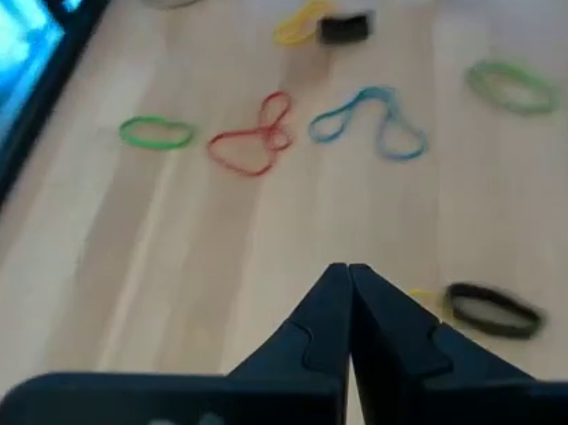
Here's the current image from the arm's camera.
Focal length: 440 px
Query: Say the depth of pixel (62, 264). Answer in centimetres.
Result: roughly 36 centimetres
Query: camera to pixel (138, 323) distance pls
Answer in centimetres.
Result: roughly 32 centimetres
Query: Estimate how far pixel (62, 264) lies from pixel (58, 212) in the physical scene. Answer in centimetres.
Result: roughly 5 centimetres
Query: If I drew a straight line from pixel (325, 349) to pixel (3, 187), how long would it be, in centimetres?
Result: roughly 44 centimetres
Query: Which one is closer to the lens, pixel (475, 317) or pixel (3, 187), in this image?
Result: pixel (475, 317)
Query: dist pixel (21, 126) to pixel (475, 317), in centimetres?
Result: roughly 43 centimetres
